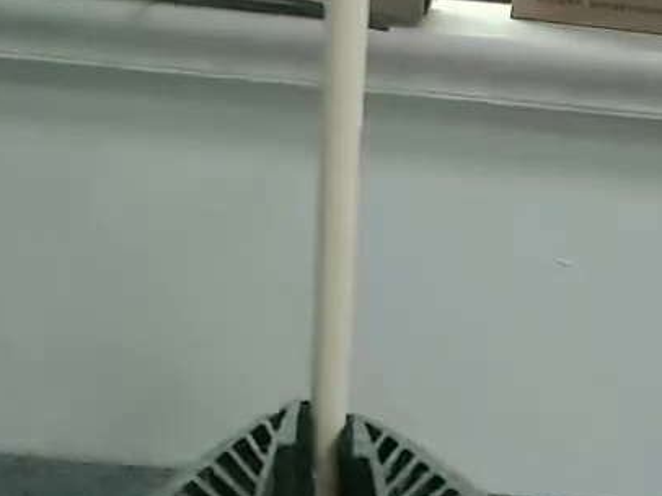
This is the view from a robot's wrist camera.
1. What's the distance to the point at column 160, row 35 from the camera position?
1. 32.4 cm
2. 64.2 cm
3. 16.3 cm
1.
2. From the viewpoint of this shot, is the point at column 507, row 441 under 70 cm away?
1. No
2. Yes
2.
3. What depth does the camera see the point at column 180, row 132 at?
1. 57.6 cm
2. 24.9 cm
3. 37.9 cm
3.
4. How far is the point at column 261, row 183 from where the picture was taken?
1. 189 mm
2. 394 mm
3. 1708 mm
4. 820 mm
2.
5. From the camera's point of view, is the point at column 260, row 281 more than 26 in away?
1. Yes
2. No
2.
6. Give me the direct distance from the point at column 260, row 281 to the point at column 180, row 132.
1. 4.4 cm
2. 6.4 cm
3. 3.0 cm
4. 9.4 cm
4.
